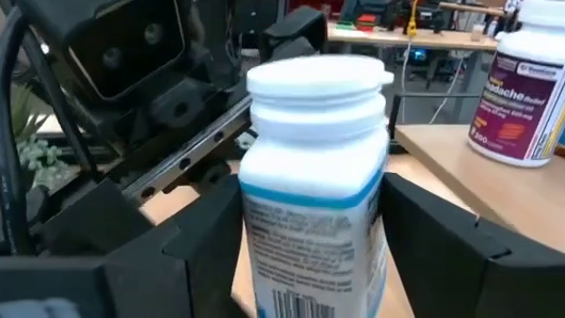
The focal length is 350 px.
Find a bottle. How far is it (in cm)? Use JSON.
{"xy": [313, 161], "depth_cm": 8.8}
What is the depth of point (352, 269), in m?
0.093
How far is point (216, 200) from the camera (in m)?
0.085
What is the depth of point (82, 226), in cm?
12.0
